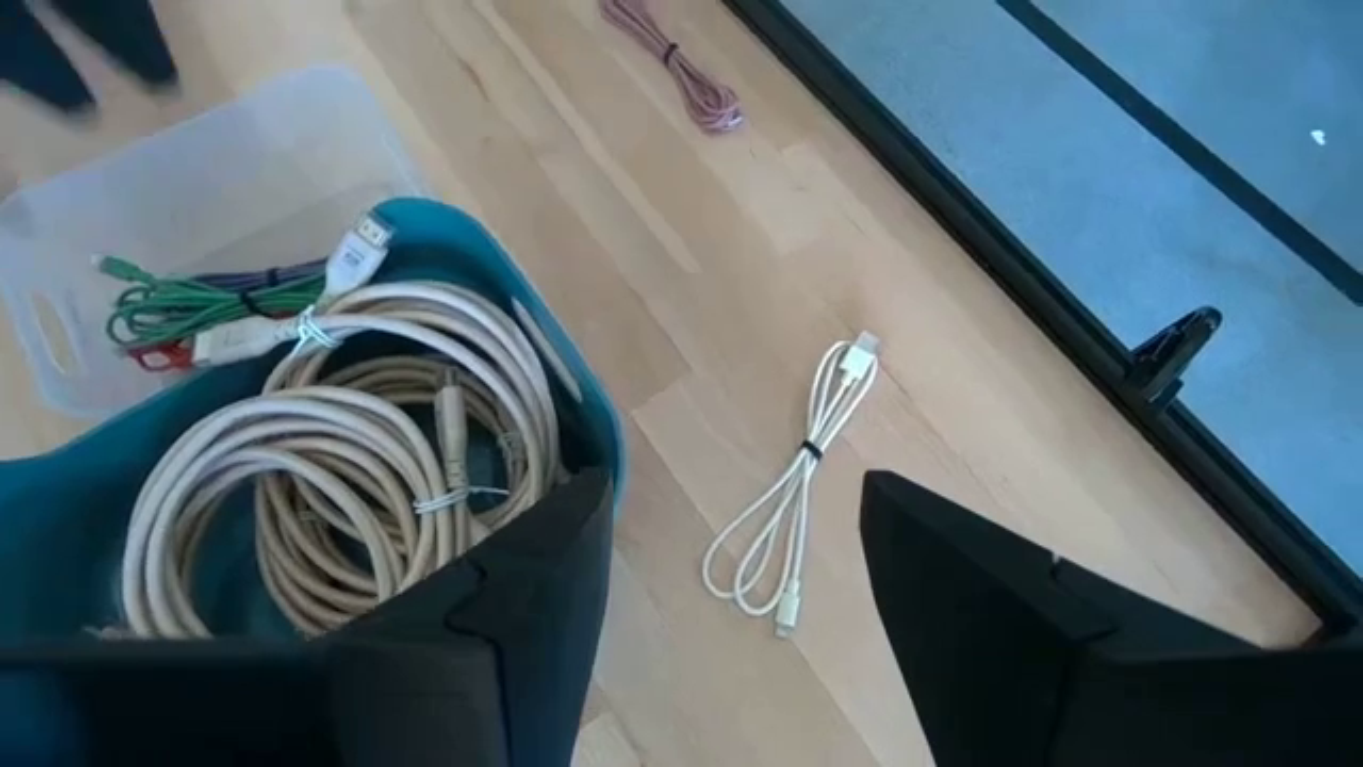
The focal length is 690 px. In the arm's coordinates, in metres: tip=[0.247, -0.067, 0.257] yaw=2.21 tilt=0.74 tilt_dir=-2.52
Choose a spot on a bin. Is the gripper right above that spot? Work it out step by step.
Bin: at (565, 352)
Where the gripper would land: (691, 611)
Offset right in the image ≈ -0.057 m
Offset up in the image ≈ 0.099 m
Image right, in the arm's axes = (cos(yaw), sin(yaw)) = (cos(2.21), sin(2.21)) = (-0.597, 0.803)
Image up, in the arm's axes = (-sin(yaw), cos(yaw)) = (-0.803, -0.597)
Move = offset right × image right + offset up × image up = -0.057 × (-0.597, 0.803) + 0.099 × (-0.803, -0.597) = (-0.045, -0.105) m
New position = tip + move = (0.247, -0.067) + (-0.045, -0.105) = (0.202, -0.172) m
Distance to move = √((-0.045)² + (-0.105)²) = 0.114 m
Lined up (within 0.02 m)? 0.114 ≥ 0.02, so no
